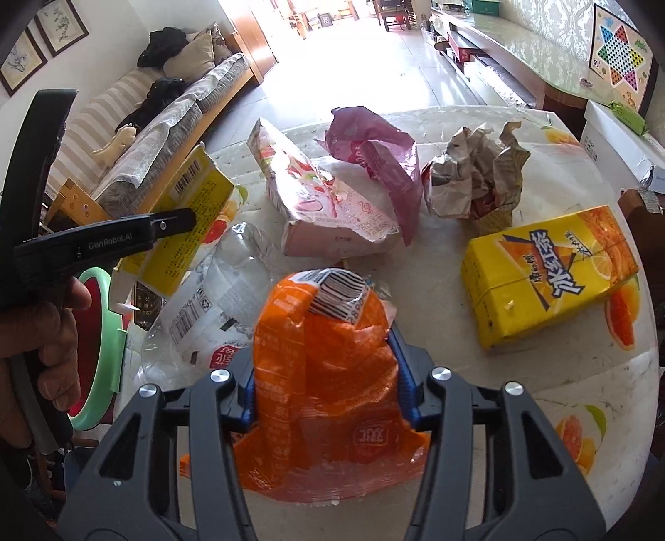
Which has more distance from the camera: the orange snack bag at [324, 374] or the surface at [194, 107]? -> surface at [194, 107]
Depth estimate for the surface at [347, 278], please. In centimeters, please. No need to be exact. Just the number. -> 10
Estimate how far from the lens the surface at [243, 164] is. In centimeters, please. No need to be exact. Just the number. -> 29
Tell me the distance from the viewpoint to the surface at [141, 400]. In centimeters, please. No need to be exact. Just the number. -> 6
Of the surface at [280, 189] and the surface at [225, 228], which one is farther from the camera? -> surface at [225, 228]
Say the depth of the surface at [171, 96]. In centimeters, please. No need to be exact. Just the number. -> 117
